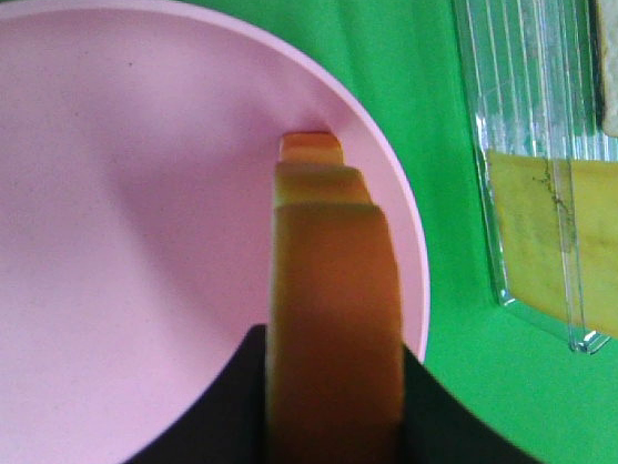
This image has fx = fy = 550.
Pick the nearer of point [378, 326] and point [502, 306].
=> point [378, 326]
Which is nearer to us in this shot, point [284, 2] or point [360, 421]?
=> point [360, 421]
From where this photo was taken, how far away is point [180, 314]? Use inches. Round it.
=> 7
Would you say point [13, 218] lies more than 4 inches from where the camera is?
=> yes
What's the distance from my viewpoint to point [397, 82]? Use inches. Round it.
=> 9
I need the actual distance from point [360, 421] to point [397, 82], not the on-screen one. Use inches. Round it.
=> 7
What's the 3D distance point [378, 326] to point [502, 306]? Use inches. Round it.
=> 9
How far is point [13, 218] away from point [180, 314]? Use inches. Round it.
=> 2
